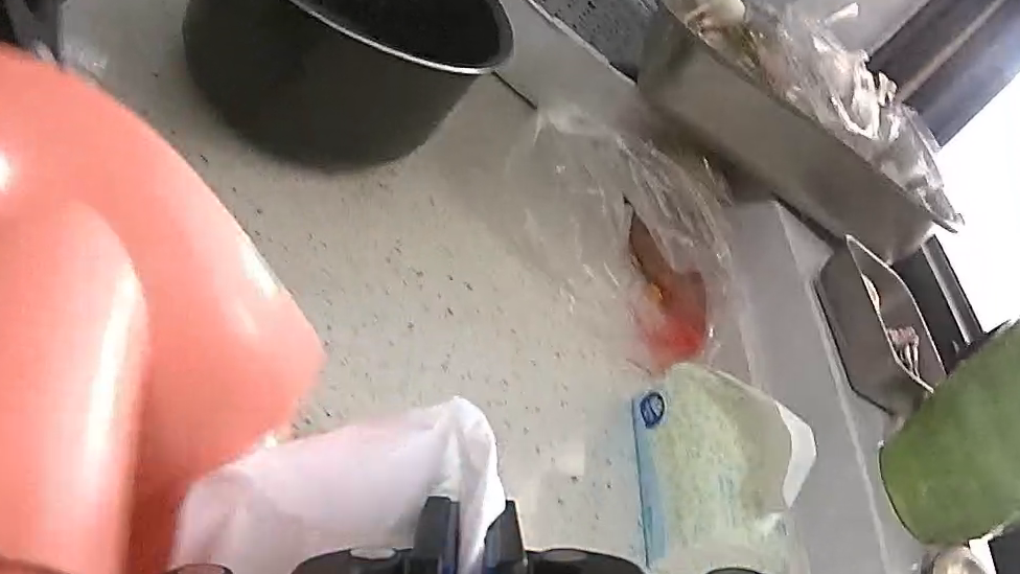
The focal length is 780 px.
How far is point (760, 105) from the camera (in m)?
0.567
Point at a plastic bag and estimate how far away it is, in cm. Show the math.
Pixel: (624, 216)
Endpoints: (608, 127), (642, 365)
Size in the image = √((642 − 608)² + (365 − 127)²) = 240 px
True size ≈ 17.7 cm
Depth = focal length × true size / size in the image = 780 × 17.7 / 240 = 57.5 cm
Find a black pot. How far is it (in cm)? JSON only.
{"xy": [333, 32], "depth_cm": 37.6}
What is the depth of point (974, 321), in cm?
60.2
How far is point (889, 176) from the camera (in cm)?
56.9
